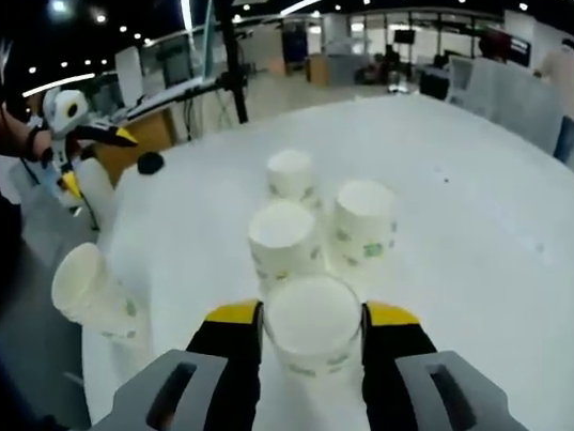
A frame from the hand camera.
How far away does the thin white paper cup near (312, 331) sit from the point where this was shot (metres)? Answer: 0.101
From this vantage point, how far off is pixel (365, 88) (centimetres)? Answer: 425.9
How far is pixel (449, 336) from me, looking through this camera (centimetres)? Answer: 14.2
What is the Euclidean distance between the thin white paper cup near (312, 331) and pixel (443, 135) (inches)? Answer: 22.6
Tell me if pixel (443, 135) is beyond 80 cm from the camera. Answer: no
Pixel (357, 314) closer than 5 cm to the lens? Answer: no
